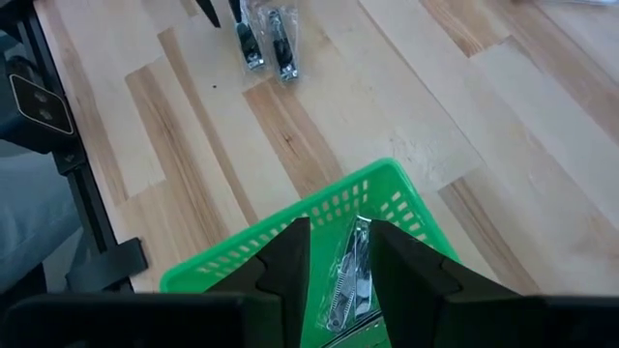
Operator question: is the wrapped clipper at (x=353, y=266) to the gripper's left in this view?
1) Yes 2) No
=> 2
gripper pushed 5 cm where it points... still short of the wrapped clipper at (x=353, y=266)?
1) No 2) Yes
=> 2
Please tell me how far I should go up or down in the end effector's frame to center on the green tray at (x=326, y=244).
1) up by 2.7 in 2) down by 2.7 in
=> 2
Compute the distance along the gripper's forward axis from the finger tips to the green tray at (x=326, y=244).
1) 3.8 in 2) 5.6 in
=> 1
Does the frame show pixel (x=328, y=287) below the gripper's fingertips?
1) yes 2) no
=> 1
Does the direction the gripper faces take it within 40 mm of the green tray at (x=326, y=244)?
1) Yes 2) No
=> 2
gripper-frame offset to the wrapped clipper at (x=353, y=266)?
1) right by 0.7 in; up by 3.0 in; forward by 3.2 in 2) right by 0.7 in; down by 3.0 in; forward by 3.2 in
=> 2
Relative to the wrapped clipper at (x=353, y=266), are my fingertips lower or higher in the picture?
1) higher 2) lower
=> 1
